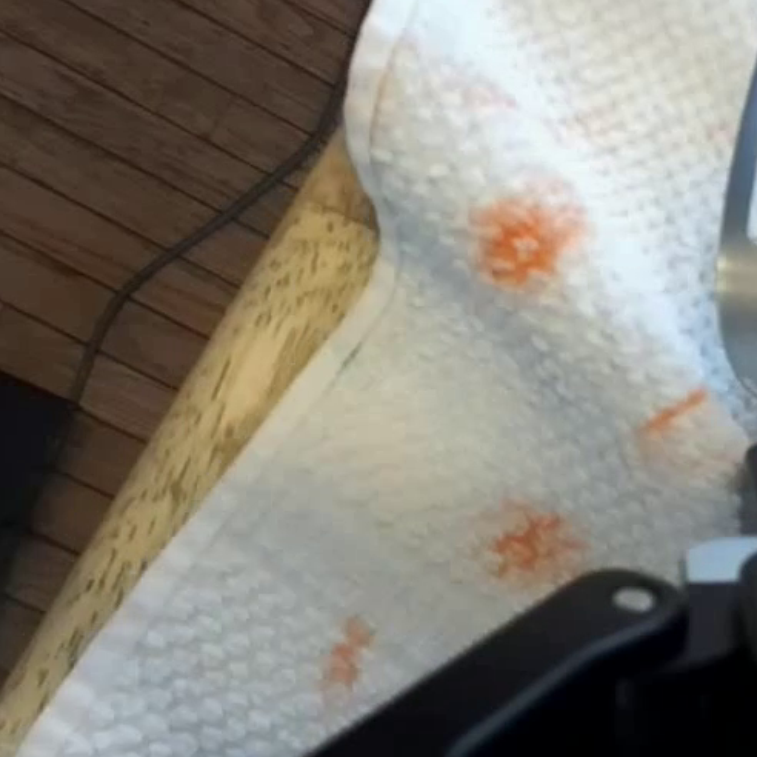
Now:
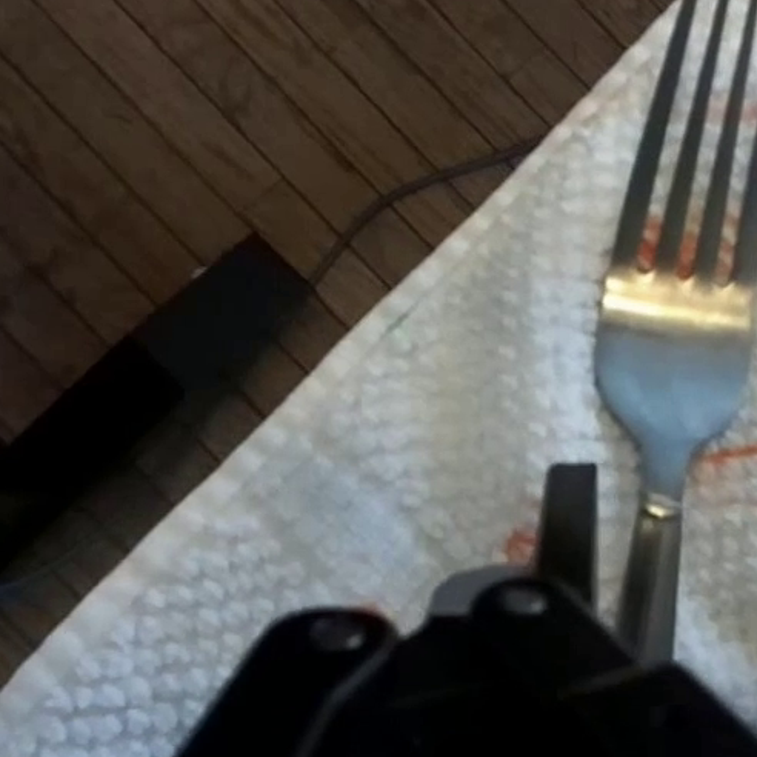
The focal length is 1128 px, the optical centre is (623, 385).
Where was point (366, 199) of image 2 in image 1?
[102, 299]
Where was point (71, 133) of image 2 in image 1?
out of view
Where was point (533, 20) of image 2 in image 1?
[214, 74]
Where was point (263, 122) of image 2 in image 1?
out of view
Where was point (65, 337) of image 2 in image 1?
out of view
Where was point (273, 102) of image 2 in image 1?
out of view
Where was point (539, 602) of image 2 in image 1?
on the gripper
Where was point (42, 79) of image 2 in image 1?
out of view
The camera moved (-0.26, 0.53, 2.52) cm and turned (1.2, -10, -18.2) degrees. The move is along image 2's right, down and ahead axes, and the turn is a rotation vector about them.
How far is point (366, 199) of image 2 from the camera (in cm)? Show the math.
In image 1: (102, 299)
Lens distortion: small
With the camera's turn undone = (102, 299) rotated by (-1.2, 10, 18.2) degrees = (368, 208)
Disparity in y = 208 - 199 = 9 px, too small to triangulate
Estimated depth: about 114.7 cm
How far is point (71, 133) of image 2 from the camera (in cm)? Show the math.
In image 1: out of view, so can't triangulate
Estimated depth: about 112.1 cm
